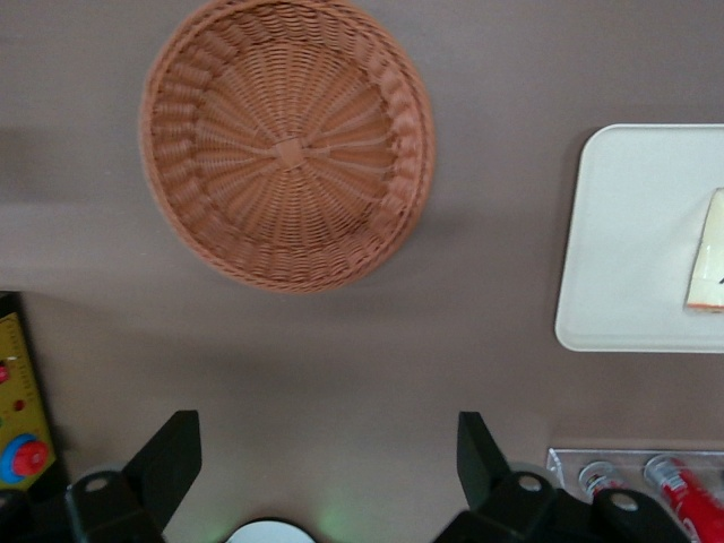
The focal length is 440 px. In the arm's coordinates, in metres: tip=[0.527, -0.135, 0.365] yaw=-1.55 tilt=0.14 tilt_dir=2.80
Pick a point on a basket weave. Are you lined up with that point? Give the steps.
Basket weave: at (287, 138)
Where the gripper would land: (366, 237)
Offset right in the picture ≈ -0.084 m
Offset up in the picture ≈ 0.104 m
Picture right, in the arm's axes = (cos(yaw), sin(yaw)) = (cos(-1.55), sin(-1.55)) = (0.021, -1.000)
Picture up, in the arm's axes = (-sin(yaw), cos(yaw)) = (1.000, 0.021)
Move = offset right × picture right + offset up × picture up = -0.084 × (0.021, -1.000) + 0.104 × (1.000, 0.021) = (0.102, 0.086) m
New position = tip + move = (0.527, -0.135) + (0.102, 0.086) = (0.629, -0.049) m
Distance to move = √(0.102² + 0.086²) = 0.133 m
Lined up (within 0.02 m)? 0.133 ≥ 0.02, so no
